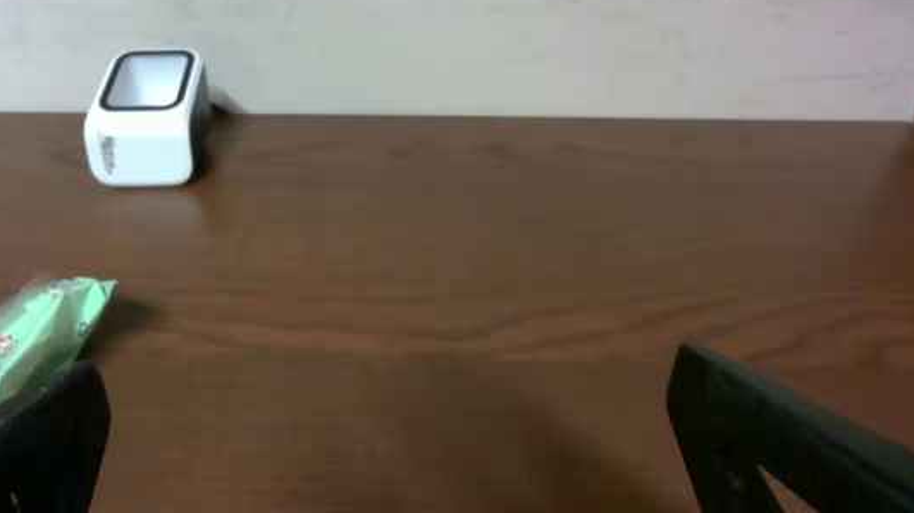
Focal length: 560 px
Input: Sideways adjustment for the teal pack? Use inches. Count right as positive.
Output: -7.1
Input: How far is the fingertip position from the small white box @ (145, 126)? Use inches.
Output: 16.3
Input: What's the forward offset of the teal pack from the fingertips along the tool axis? Use inches.
Output: 5.6
